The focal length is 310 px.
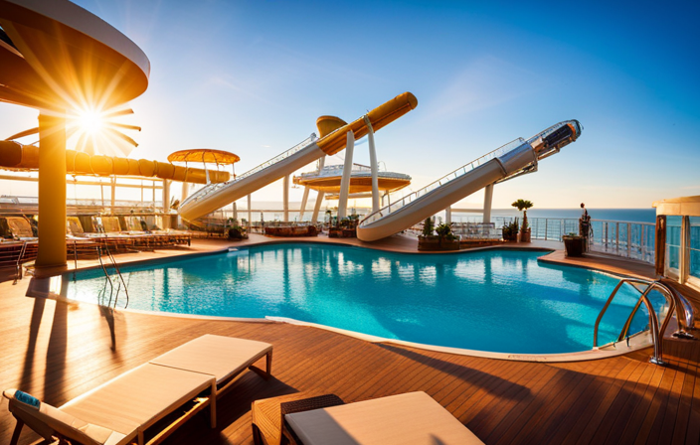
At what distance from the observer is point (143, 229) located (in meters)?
12.1

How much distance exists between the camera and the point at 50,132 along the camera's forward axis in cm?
636

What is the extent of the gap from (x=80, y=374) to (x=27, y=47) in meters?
3.11

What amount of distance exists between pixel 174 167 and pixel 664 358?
57.2ft

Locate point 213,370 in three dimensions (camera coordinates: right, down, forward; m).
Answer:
(-0.85, 0.93, 1.93)

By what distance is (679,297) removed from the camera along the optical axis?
8.22ft

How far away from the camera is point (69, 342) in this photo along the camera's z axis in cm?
306

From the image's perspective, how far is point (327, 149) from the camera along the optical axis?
14594 mm

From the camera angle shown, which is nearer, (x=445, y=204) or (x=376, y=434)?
(x=376, y=434)

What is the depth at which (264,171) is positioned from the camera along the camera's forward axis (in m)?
14.0

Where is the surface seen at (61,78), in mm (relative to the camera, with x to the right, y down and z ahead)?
(-3549, -1766, 3809)

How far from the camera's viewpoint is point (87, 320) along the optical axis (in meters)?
3.74

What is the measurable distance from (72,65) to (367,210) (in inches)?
858

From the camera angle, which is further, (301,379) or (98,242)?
(98,242)

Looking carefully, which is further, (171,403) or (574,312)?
(574,312)

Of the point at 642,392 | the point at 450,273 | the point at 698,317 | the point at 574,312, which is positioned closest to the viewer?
the point at 642,392

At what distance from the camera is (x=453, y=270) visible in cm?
848

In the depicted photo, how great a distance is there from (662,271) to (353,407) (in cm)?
696

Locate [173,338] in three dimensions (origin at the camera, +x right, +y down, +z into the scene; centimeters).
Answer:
(-182, 119, 320)

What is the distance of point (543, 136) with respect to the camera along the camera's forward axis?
11812mm

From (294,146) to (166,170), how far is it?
640cm

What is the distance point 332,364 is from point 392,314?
2.76 m

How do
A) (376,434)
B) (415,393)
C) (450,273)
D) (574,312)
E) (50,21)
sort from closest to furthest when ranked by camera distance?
(376,434), (415,393), (50,21), (574,312), (450,273)
